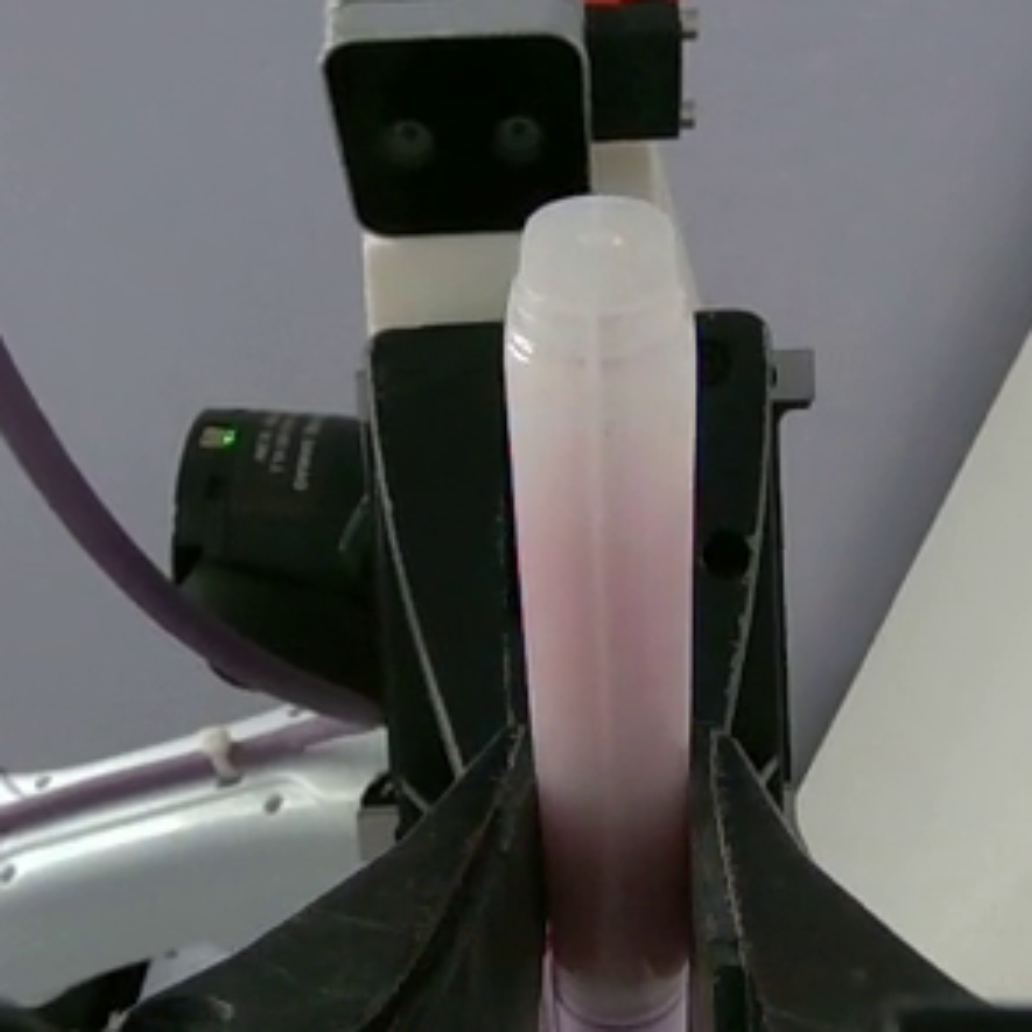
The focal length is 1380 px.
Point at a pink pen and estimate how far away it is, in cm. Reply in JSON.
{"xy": [596, 306], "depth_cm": 10.2}
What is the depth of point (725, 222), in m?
0.734
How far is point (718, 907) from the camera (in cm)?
9.8
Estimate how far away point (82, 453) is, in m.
0.716
